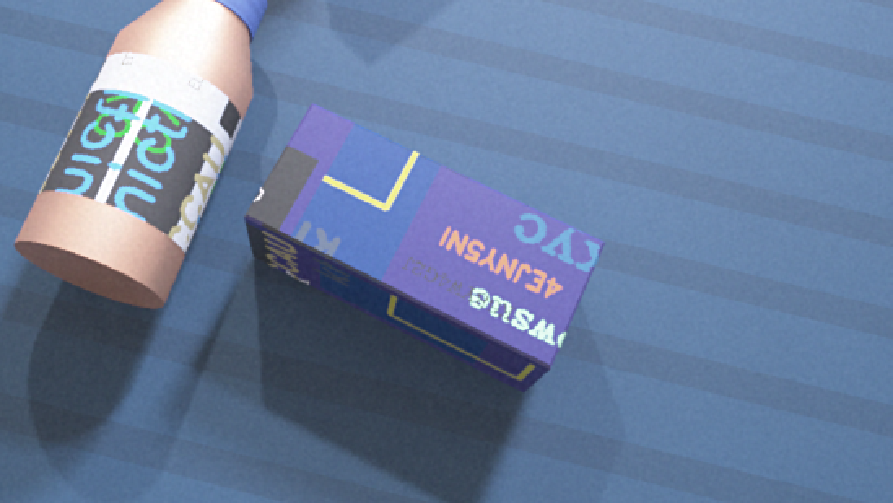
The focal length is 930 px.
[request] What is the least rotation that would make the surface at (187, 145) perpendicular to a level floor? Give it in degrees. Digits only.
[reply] 46
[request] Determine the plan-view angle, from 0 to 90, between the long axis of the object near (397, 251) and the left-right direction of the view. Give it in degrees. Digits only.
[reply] 25
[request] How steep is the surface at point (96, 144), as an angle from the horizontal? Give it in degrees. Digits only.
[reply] 17
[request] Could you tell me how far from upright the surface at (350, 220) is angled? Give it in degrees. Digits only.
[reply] 90
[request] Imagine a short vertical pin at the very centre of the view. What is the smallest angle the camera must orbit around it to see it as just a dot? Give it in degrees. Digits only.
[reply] 20
